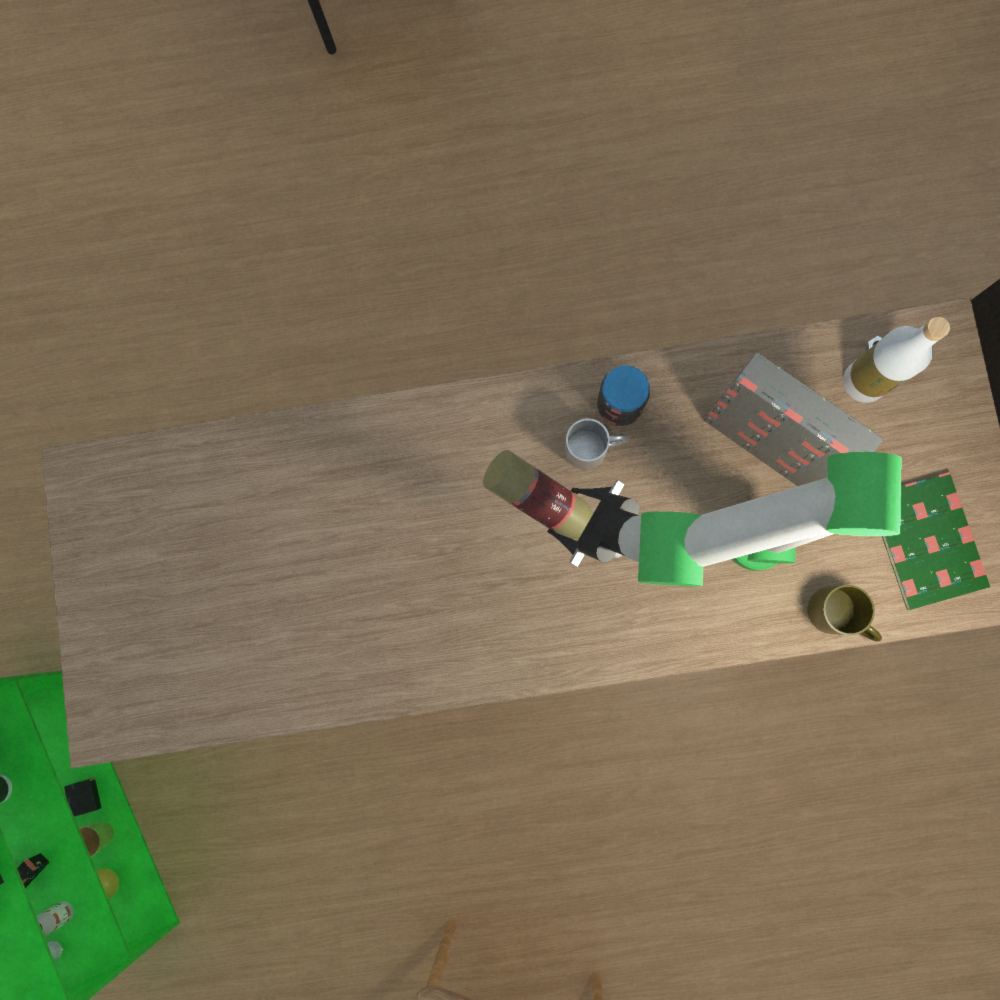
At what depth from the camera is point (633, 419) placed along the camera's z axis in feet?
5.18

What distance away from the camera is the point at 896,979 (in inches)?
90.68

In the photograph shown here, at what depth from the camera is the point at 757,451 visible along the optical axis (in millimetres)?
1565

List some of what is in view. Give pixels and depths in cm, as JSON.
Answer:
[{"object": "mug", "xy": [590, 443], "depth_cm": 161.2}]

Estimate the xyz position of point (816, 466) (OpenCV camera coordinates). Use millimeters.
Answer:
(484, -51, 1437)

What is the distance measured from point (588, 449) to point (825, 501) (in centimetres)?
67.8

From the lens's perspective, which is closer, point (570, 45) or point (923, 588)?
point (923, 588)

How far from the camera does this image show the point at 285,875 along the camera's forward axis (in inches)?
94.55

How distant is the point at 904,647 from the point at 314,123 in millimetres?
2137

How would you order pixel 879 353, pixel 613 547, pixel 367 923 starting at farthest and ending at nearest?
pixel 367 923, pixel 879 353, pixel 613 547

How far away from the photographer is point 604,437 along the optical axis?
61.81 inches

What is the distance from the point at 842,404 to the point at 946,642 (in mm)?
1101

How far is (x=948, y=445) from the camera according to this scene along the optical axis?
1.59 metres

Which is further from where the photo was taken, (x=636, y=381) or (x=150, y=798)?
(x=150, y=798)

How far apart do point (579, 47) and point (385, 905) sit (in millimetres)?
2373

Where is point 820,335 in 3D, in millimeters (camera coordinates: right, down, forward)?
(553, -284, 1621)

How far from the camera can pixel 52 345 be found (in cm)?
260.7

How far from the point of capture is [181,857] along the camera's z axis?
2.42m
